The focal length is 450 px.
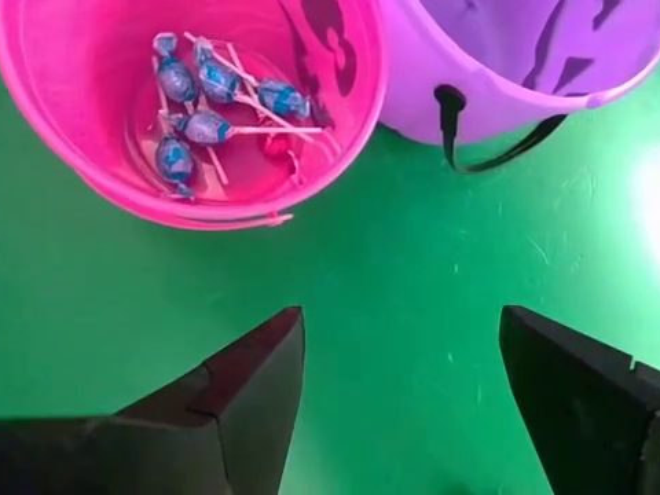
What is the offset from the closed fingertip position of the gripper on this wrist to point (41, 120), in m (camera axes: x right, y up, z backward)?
(-0.117, 0.062, -0.051)

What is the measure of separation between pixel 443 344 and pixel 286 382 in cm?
24.3

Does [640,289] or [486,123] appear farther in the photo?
[640,289]

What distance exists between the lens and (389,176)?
12.27 inches

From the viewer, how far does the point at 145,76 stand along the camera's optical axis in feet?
0.877

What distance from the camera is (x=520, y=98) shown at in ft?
0.601

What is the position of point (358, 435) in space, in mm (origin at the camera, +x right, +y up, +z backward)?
(19, -124, -294)

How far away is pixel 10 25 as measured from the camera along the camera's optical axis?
16.7cm

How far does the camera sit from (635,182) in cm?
35.9

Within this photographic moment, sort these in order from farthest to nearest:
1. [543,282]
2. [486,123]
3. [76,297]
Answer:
[543,282] > [76,297] > [486,123]

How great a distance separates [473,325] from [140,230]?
0.230 metres

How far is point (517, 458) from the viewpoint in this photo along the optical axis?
31.6 centimetres

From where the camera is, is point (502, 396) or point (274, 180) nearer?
point (274, 180)

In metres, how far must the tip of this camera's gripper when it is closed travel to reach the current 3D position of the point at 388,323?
0.200

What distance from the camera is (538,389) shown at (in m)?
0.085

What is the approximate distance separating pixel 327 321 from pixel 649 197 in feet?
0.978

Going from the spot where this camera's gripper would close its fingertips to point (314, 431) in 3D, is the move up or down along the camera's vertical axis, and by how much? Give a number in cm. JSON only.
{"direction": "down", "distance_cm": 9.9}

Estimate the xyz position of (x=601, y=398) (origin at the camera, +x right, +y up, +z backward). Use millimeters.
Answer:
(42, -23, -65)

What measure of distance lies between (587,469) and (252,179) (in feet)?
0.805

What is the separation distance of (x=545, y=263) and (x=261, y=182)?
0.726 ft

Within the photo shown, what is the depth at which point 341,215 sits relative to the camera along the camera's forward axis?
0.303m

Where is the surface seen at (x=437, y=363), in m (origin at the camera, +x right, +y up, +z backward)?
(0.076, -0.082, -0.309)

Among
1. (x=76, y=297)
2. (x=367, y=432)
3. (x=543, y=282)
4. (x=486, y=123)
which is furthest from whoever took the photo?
(x=543, y=282)

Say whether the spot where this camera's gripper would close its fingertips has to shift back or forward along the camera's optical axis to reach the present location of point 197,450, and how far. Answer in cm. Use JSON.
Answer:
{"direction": "back", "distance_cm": 5.4}

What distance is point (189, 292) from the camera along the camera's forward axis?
10.98 inches

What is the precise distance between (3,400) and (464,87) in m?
0.288

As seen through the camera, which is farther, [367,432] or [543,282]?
[543,282]
